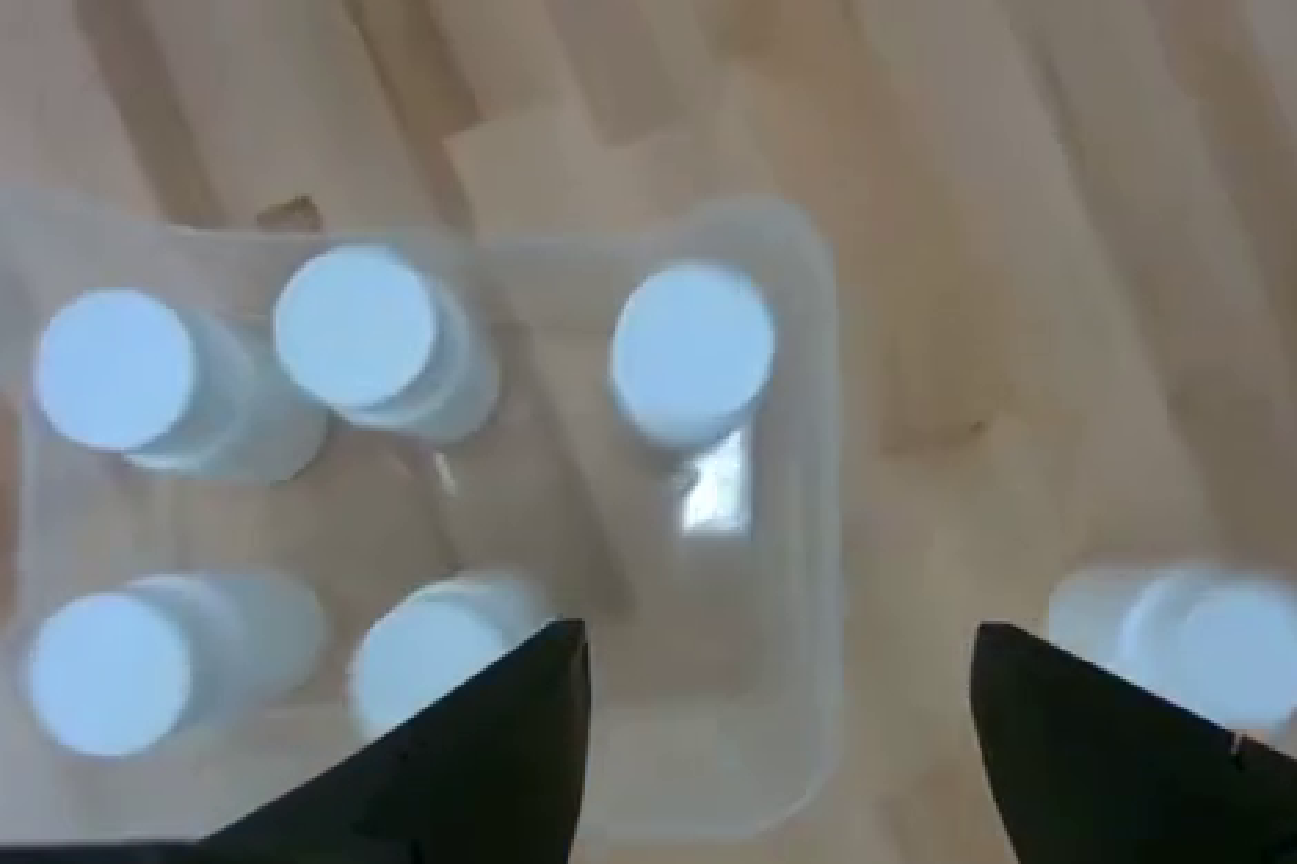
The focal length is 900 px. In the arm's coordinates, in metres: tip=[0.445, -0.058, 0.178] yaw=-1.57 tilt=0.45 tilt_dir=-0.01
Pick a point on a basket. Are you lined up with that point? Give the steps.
Basket: at (368, 498)
Spot straight below the gripper: (738, 626)
Error right in the image ≈ -0.105 m
Error up in the image ≈ 0.037 m
Image right, in the arm's axes = (cos(yaw), sin(yaw)) = (cos(-1.57), sin(-1.57)) = (0.001, -1.000)
Image up, in the arm's axes = (-sin(yaw), cos(yaw)) = (1.000, 0.001)
Move = error right × image right + error up × image up = -0.105 × (0.001, -1.000) + 0.037 × (1.000, 0.001) = (0.037, 0.105) m
Goal = tip + move = (0.445, -0.058) + (0.037, 0.105) = (0.482, 0.047) m
Distance to move = √(0.037² + 0.105²) = 0.111 m
Lined up (within 0.02 m)? 0.111 ≥ 0.02, so no
